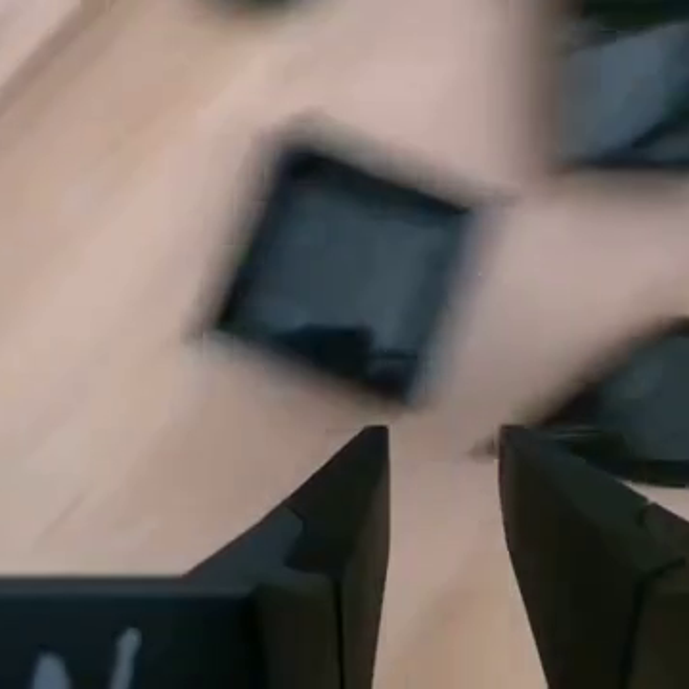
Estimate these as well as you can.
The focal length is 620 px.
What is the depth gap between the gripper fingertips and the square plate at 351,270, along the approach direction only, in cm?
7.8 cm

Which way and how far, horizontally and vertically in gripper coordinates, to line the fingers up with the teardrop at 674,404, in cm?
7.3 cm to the right / 2.2 cm down

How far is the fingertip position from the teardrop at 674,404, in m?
0.104 m

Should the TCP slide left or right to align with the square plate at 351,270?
left

